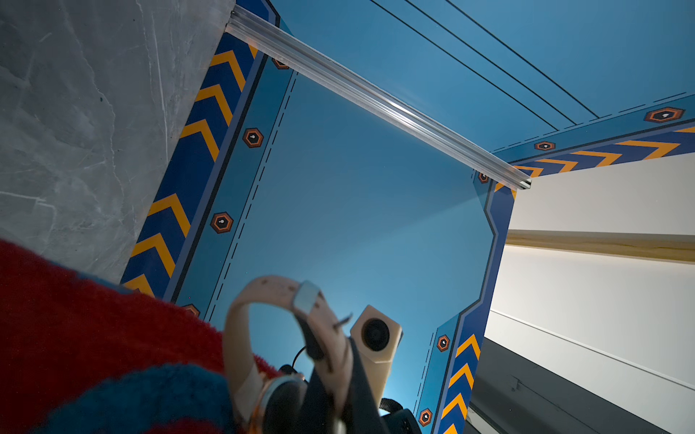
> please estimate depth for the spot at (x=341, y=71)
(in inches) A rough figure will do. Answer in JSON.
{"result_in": 24}
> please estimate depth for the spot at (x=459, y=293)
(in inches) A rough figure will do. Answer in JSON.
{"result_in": 29}
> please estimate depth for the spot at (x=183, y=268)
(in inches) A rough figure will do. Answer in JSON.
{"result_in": 21}
